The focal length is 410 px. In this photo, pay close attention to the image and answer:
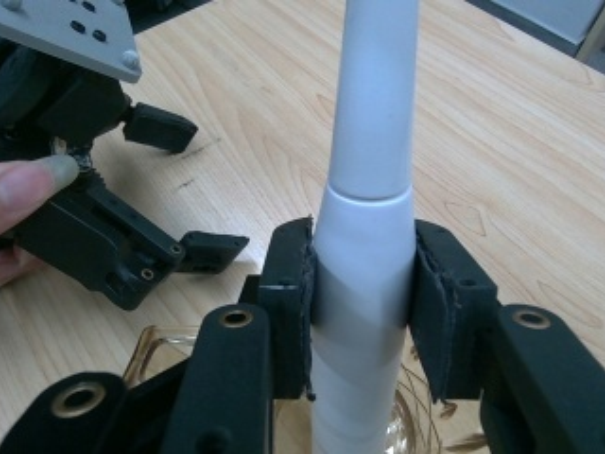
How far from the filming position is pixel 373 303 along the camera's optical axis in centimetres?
8.7

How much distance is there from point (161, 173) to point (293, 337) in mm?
225

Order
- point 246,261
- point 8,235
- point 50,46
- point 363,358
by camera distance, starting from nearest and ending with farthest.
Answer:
1. point 363,358
2. point 50,46
3. point 8,235
4. point 246,261

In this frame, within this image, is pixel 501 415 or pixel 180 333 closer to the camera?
pixel 501 415

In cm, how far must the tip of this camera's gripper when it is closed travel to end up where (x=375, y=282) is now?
2.7

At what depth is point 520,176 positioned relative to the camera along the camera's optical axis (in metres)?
0.257

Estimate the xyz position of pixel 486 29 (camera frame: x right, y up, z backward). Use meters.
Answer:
(0.156, 0.167, -0.337)

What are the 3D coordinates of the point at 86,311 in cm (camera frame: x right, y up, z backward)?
(-11.6, -4.5, -22.5)

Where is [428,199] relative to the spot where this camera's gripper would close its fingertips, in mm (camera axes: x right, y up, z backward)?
(64, 23, -140)

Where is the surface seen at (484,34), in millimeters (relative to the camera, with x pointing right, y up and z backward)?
(152, 160, -334)

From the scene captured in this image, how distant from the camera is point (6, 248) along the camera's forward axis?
0.199m

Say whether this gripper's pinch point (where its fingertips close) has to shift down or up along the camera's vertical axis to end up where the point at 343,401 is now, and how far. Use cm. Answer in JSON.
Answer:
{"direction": "down", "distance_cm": 3.9}

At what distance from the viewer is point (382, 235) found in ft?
0.267

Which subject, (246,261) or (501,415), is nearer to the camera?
(501,415)

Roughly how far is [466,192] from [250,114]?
0.159m

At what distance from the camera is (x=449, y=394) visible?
0.078 meters

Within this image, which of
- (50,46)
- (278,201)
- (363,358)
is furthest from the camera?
(278,201)

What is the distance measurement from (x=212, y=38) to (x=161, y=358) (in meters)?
0.264

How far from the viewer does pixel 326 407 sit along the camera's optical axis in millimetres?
113

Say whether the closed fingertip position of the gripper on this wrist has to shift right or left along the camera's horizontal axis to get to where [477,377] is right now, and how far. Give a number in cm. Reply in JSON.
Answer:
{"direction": "right", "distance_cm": 1.9}

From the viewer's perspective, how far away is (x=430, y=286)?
0.269 ft

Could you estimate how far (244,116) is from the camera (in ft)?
0.979

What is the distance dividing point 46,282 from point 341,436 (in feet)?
0.641

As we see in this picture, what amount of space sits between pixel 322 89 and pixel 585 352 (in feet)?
0.916

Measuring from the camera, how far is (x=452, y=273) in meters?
0.076

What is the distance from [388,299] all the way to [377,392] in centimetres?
3.1

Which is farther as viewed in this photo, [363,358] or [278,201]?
[278,201]
